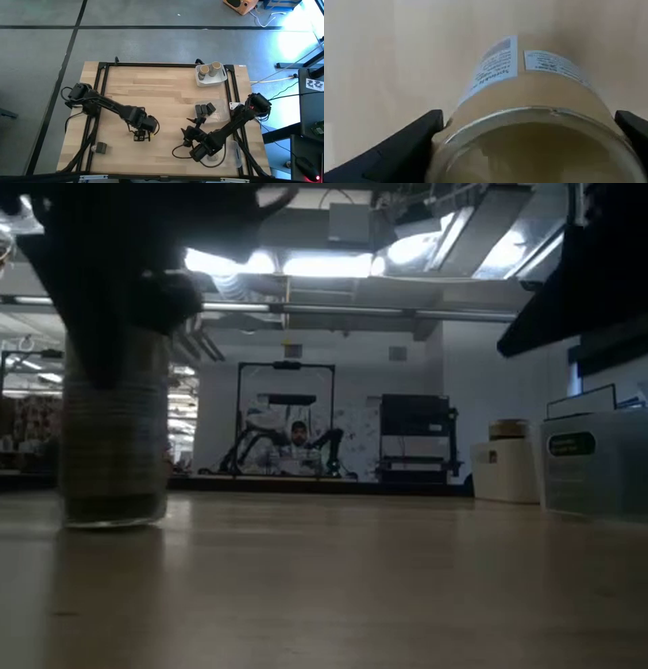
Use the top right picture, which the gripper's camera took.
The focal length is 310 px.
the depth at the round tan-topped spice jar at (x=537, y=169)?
Approximately 8 cm.
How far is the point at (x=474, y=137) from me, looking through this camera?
Approximately 8 cm.
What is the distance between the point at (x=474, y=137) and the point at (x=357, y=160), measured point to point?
Approximately 3 cm.
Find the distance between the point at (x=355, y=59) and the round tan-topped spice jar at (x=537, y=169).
Approximately 15 cm.
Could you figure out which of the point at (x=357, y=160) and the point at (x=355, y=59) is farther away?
The point at (x=355, y=59).
